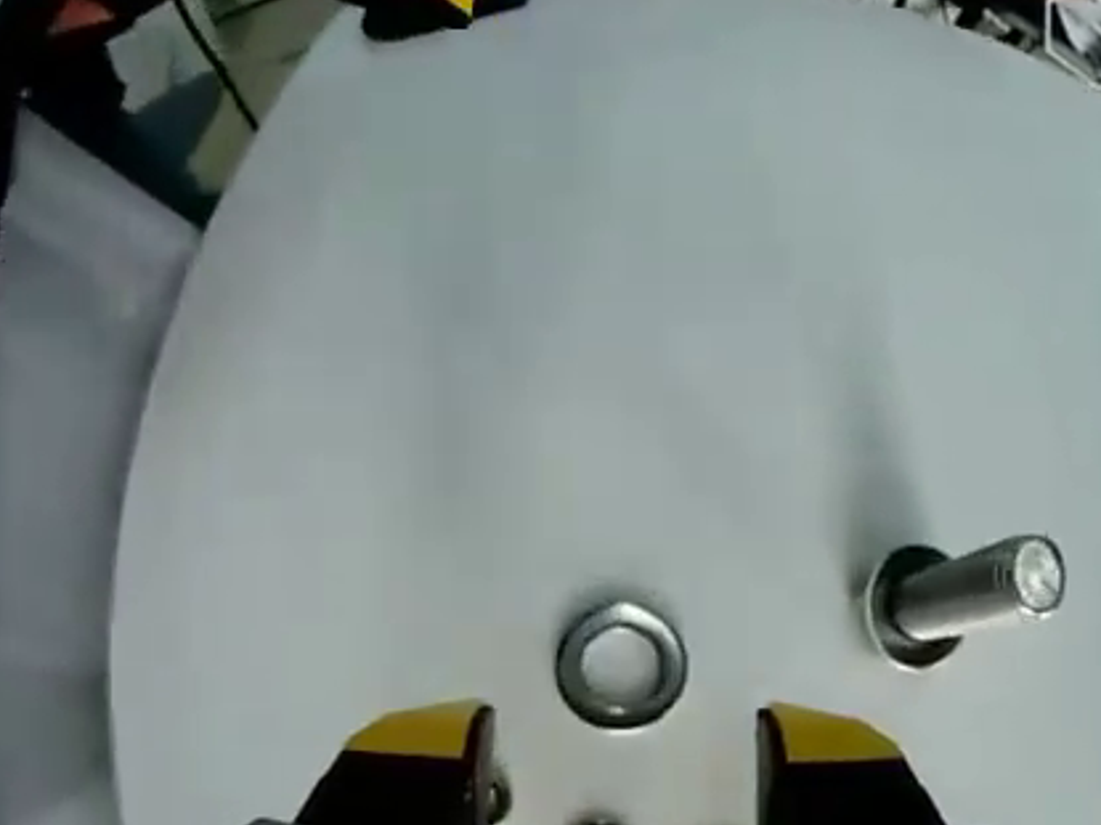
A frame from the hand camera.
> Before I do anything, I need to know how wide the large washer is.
36 millimeters
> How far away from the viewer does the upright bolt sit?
101 millimeters
